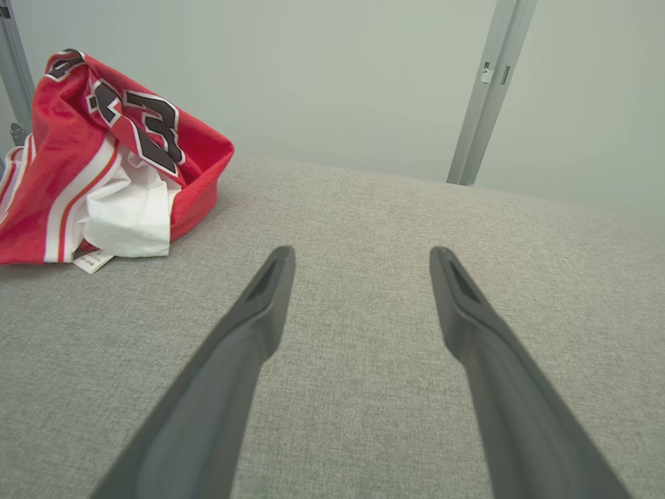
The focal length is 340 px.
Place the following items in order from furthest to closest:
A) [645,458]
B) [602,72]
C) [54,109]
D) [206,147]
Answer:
[602,72] → [206,147] → [54,109] → [645,458]

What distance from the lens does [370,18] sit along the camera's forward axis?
1.877 feet

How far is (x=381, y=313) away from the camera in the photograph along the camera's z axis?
0.760 feet

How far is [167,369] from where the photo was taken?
0.628 ft

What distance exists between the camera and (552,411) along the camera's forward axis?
6.0 centimetres

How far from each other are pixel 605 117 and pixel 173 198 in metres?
0.785

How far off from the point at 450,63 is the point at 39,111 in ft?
2.057

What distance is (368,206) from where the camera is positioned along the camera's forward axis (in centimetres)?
34.5

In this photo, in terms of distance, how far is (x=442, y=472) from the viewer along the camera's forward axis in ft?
0.530

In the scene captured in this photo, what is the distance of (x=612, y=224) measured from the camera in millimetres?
377

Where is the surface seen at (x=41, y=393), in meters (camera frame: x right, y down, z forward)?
(-0.149, 0.074, 0.176)

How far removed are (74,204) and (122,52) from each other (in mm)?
569

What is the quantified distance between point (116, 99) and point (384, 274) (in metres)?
0.230

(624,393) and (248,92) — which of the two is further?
(248,92)

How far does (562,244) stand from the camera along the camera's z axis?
31.8 cm

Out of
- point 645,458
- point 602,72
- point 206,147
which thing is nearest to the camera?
point 645,458

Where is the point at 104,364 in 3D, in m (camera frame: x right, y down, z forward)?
(-0.125, 0.063, 0.190)

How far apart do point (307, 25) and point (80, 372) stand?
0.623 metres

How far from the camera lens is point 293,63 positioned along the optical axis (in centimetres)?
62.8

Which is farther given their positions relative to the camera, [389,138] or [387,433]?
[389,138]

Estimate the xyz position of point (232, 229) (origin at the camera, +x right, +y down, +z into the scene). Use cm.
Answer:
(-8.5, -1.8, 29.3)

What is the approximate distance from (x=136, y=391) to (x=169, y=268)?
0.307 ft

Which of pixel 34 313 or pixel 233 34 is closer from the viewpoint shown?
pixel 34 313
